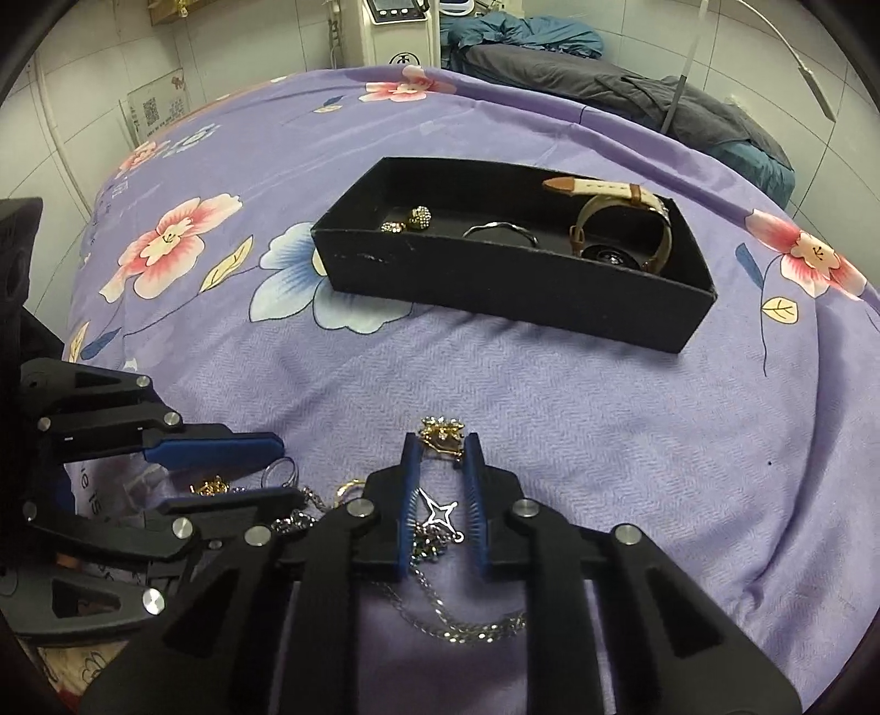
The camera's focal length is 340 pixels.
nearer of the silver star pendant and the tan-strap watch: silver star pendant
the black jewelry box compared to the dark bed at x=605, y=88, nearer: black jewelry box
the gold brooch real width (metres): 0.02
